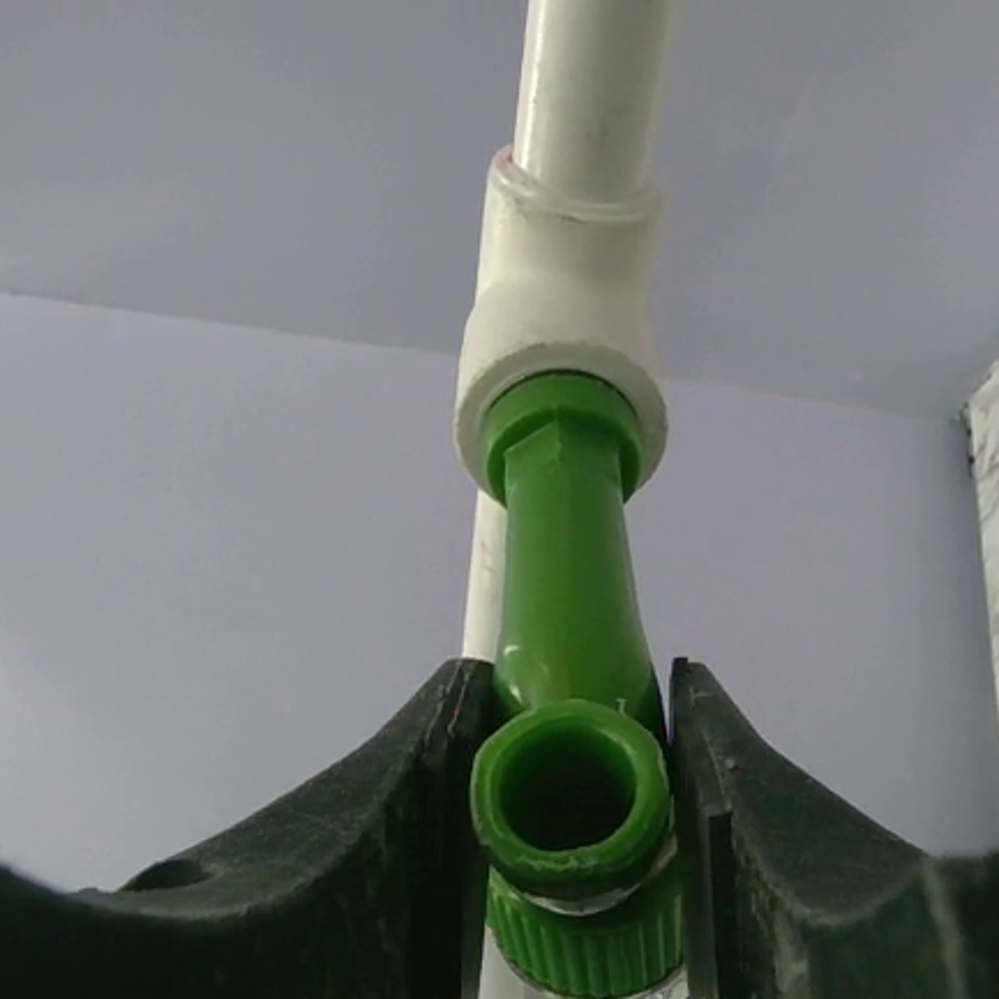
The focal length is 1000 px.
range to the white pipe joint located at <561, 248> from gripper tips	3.1 inches
